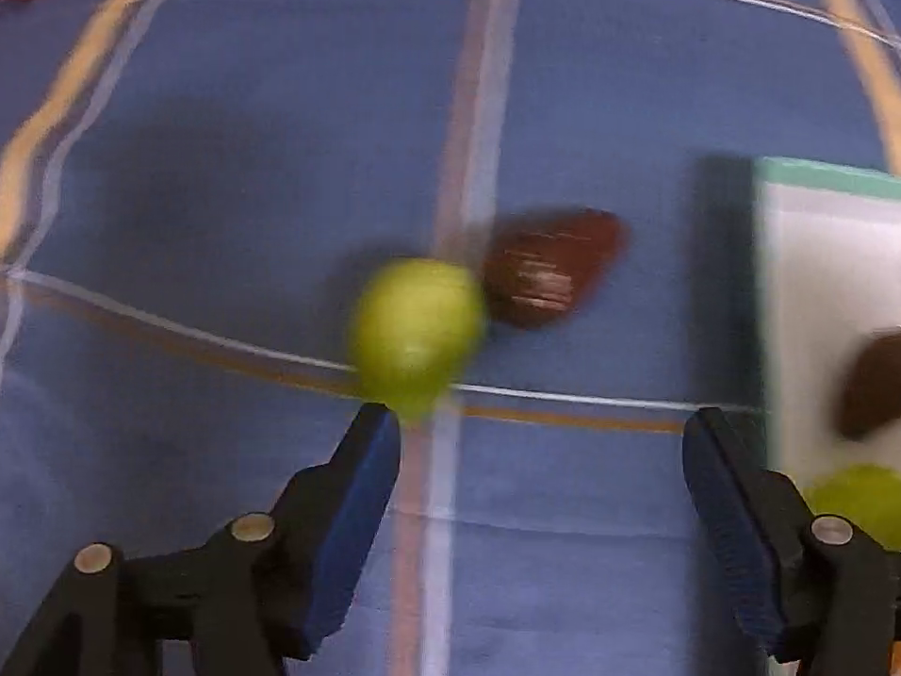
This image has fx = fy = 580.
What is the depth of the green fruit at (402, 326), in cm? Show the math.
True span ≈ 3.6 cm
Edge pixels: (358, 303), (468, 361)
Apparent span = sqrt((468 - 358)^2 + (361 - 303)^2) = 124 px
Distance from the camera = focal length * true span / apparent span = 580 * 3.6 / 124 = 16.8 cm
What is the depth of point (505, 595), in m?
0.155
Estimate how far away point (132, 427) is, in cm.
16.2
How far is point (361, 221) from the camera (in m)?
0.206
